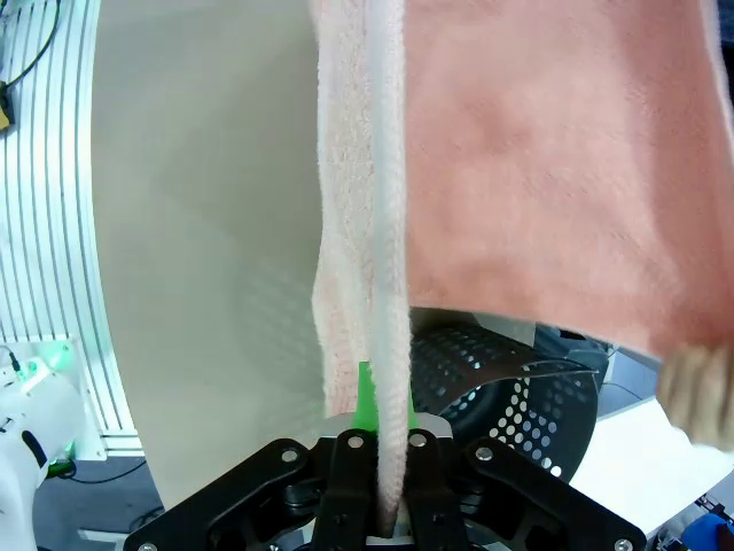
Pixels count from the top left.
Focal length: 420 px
The spot at pixel (x=147, y=324) is how far from the camera?
18.3 in.

Estimate the camera's range to the spot at pixel (x=63, y=524).
56.0 in.

When you look at this picture and think about how far things are from the camera, which would you say is nearer, the spot at pixel (x=173, y=442) or the spot at pixel (x=489, y=380)?
The spot at pixel (x=489, y=380).

What is the direct line distance between the spot at pixel (x=173, y=442) and the spot at pixel (x=489, y=380)?
17.0 in.

Tell me the distance between the camera and the spot at pixel (x=46, y=167).
19.8 in.

Find the depth of the spot at pixel (x=256, y=403).
20.6 in.

